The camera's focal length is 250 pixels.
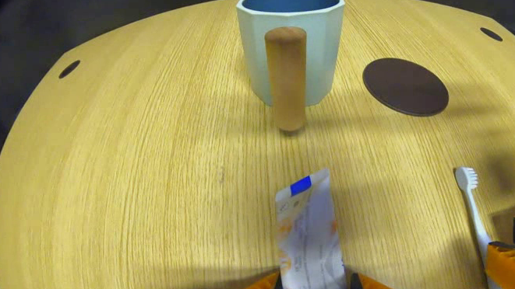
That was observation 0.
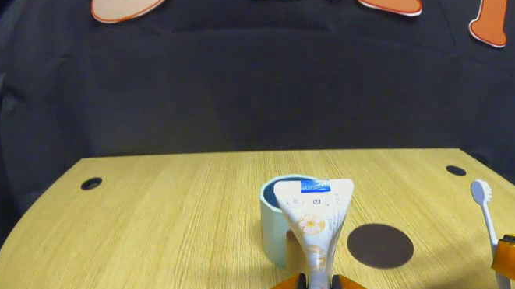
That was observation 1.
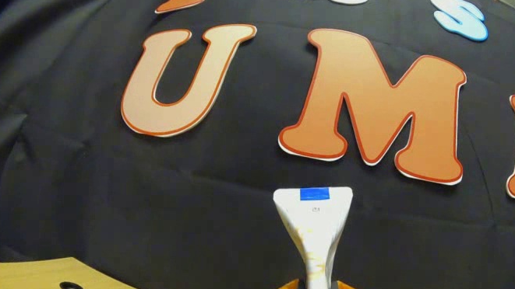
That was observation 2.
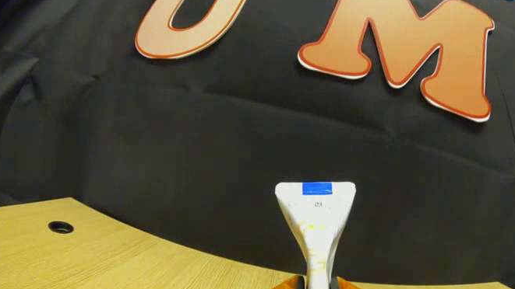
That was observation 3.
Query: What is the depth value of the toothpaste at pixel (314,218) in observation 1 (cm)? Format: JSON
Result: {"estimate_cm": 13.7}
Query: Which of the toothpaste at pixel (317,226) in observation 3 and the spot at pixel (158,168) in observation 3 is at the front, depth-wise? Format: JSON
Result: {"estimate": "toothpaste at pixel (317,226) in observation 3"}
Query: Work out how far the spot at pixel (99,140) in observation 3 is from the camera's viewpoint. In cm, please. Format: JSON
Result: {"estimate_cm": 51.1}
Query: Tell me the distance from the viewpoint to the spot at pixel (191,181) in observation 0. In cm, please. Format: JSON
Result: {"estimate_cm": 20.6}
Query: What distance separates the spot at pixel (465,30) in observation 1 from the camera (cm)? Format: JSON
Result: {"estimate_cm": 42.2}
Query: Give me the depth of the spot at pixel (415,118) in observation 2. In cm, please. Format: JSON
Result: {"estimate_cm": 44.7}
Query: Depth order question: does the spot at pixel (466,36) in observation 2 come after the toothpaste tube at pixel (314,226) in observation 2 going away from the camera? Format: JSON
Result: {"estimate": true}
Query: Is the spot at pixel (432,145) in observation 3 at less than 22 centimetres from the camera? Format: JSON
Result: {"estimate": false}
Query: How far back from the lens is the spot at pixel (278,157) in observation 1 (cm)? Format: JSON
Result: {"estimate_cm": 60.1}
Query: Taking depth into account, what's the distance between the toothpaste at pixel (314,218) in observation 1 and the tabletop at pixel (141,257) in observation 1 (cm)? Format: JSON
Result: {"estimate_cm": 29.5}
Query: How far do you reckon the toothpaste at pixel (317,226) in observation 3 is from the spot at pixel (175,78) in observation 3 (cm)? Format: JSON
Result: {"estimate_cm": 44.3}
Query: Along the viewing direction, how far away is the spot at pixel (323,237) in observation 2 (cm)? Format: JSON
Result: {"estimate_cm": 12.4}
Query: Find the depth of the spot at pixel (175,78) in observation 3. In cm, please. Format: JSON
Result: {"estimate_cm": 47.0}
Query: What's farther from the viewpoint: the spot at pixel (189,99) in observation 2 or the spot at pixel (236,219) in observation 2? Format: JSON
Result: {"estimate": "spot at pixel (189,99) in observation 2"}
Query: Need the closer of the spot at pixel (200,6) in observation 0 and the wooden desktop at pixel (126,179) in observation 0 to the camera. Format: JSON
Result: {"estimate": "wooden desktop at pixel (126,179) in observation 0"}
